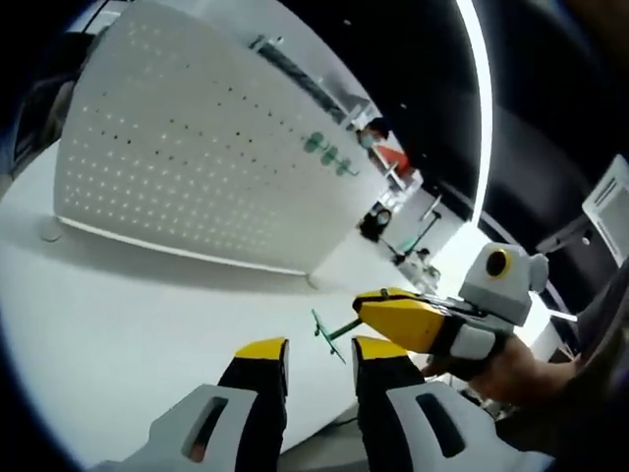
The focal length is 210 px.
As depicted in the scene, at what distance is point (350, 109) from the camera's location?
8.428 ft

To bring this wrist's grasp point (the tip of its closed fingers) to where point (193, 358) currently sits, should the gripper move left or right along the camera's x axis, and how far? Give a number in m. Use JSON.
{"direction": "left", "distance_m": 0.172}

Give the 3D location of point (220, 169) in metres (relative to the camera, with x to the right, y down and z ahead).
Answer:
(-0.157, -0.114, 0.298)

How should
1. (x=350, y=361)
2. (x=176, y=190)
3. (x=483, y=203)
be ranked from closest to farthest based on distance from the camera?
1. (x=176, y=190)
2. (x=350, y=361)
3. (x=483, y=203)

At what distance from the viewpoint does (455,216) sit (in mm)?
4837

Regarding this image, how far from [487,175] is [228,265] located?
11.863 feet

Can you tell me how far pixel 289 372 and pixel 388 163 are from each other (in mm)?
4395

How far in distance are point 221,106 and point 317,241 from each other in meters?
0.412

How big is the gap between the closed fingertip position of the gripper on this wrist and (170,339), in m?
0.241

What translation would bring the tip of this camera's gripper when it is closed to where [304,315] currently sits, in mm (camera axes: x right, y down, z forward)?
(-31, 129, 357)

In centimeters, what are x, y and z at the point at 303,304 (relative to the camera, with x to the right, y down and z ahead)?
(-3.7, 16.2, 51.3)

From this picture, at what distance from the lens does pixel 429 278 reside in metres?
3.470

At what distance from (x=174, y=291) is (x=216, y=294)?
86mm

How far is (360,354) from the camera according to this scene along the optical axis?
0.083 meters

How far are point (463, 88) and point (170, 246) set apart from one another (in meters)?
3.015

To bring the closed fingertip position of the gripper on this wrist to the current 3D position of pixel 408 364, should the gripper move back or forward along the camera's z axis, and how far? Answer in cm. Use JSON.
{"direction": "back", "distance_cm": 5.2}

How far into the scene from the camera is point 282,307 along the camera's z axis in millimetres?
453

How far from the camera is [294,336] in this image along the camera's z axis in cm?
39.8

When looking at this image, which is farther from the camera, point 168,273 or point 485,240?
point 485,240

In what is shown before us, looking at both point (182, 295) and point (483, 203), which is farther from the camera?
point (483, 203)

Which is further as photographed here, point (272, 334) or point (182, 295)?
point (272, 334)

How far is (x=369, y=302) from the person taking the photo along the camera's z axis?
0.344 ft

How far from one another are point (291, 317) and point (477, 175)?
13.938 ft

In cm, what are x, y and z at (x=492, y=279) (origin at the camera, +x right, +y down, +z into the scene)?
(14.9, 3.3, 12.9)

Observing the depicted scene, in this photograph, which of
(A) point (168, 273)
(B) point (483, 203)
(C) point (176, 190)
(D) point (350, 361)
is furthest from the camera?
(B) point (483, 203)

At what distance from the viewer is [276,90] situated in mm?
253

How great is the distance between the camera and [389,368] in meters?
0.070
